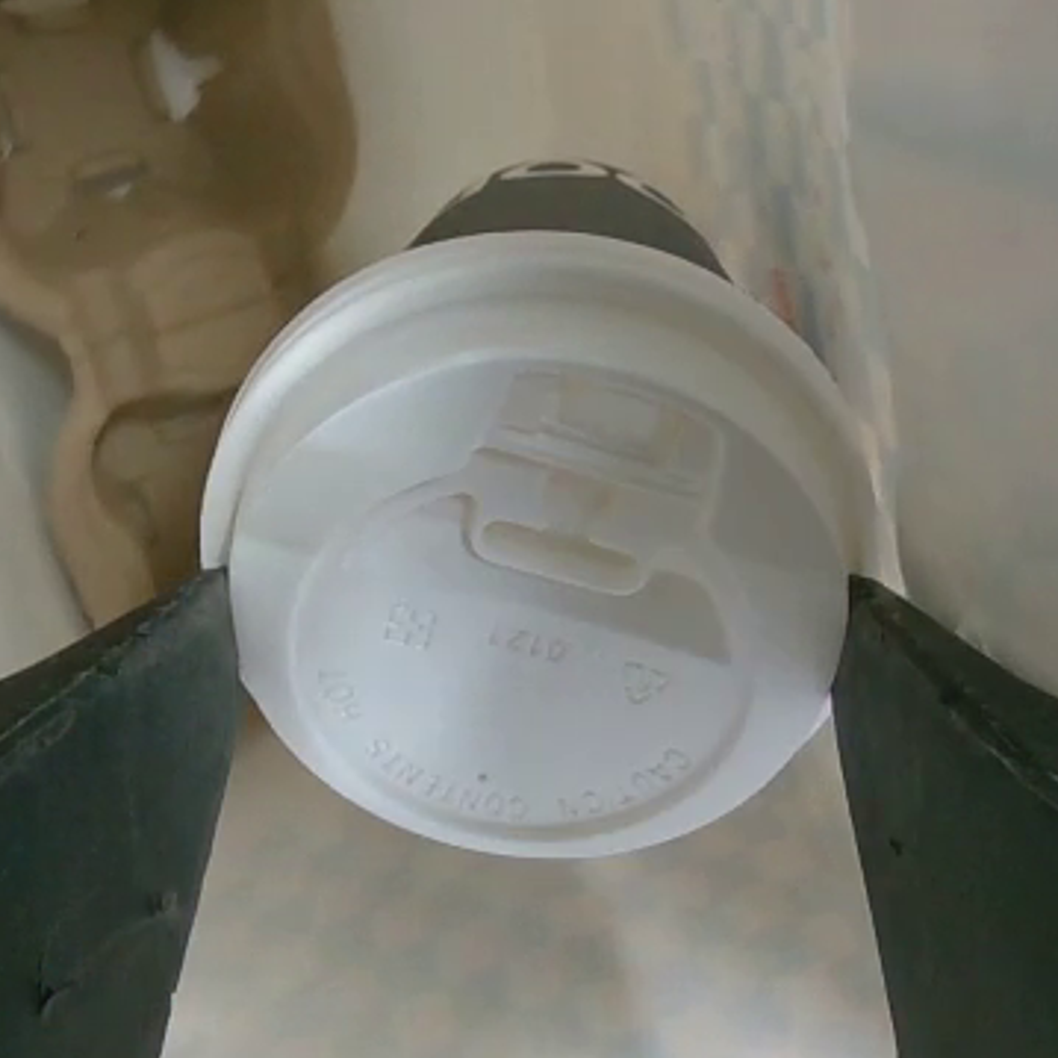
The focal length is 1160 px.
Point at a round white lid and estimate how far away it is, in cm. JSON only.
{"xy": [537, 514], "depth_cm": 13.6}
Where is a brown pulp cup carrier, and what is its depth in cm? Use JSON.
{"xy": [98, 48], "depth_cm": 30.2}
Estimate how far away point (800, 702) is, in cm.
14.5
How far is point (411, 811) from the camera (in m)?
0.153
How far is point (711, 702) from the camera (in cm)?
14.5
